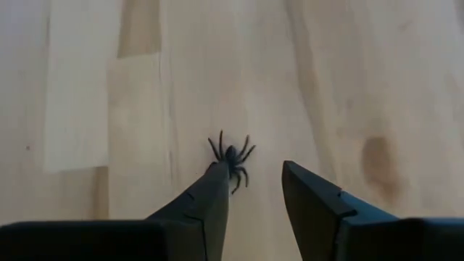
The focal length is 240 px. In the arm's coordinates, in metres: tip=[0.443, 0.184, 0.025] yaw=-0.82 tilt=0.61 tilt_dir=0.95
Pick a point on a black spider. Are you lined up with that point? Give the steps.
Black spider: pixel (234, 159)
Spot straight below the gripper: (261, 174)
Gap right in the image ≈ -0.016 m
Gap up in the image ≈ 0.009 m
Image right, in the arm's axes = (cos(yaw), sin(yaw)) = (cos(-0.82), sin(-0.82)) = (0.682, -0.731)
Image up, in the arm's axes = (-sin(yaw), cos(yaw)) = (0.731, 0.682)
Move = gap right * image right + gap up * image up = -0.016 * (0.682, -0.731) + 0.009 * (0.731, 0.682) = (-0.004, 0.018) m
Goal = tip + move = (0.443, 0.184) + (-0.004, 0.018) = (0.439, 0.202) m
Length of the move = sqrt((-0.004)^2 + 0.018^2) = 0.018 m
Lined up (within 0.02 m)? 0.018 < 0.02, so yes
